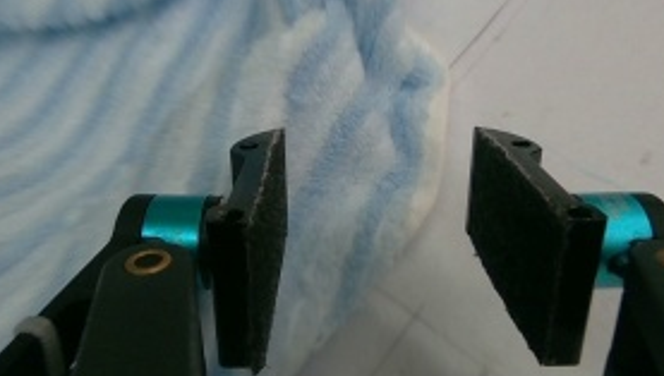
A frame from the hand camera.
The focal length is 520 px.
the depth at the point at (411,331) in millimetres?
roughly 125 millimeters
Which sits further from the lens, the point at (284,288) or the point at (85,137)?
the point at (85,137)
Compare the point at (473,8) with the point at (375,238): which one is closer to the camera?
the point at (375,238)
